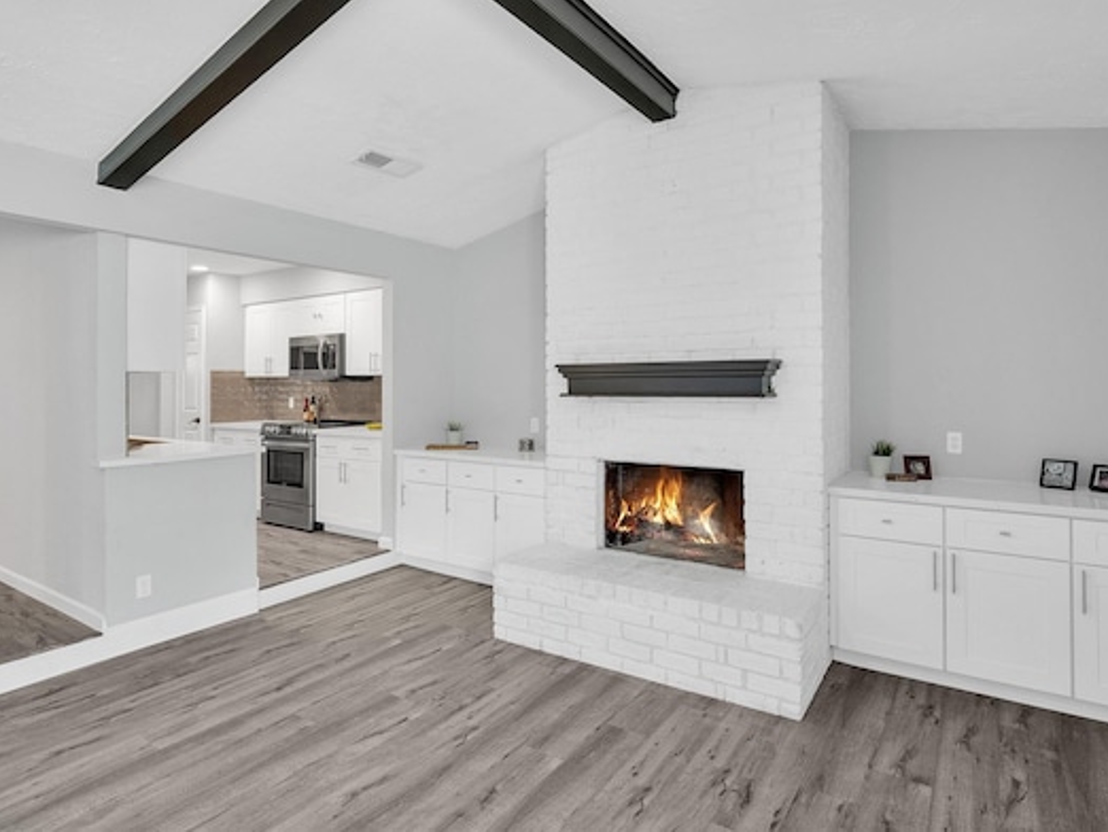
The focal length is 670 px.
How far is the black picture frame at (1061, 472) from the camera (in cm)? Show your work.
Edge pixels: (1039, 473), (1077, 473)
Physical size ~ 19.3 cm
Size in the image = 1077 - 1039 = 38 px
Depth = focal length * physical size / size in the image = 670 * 19.3 / 38 = 340.3 cm
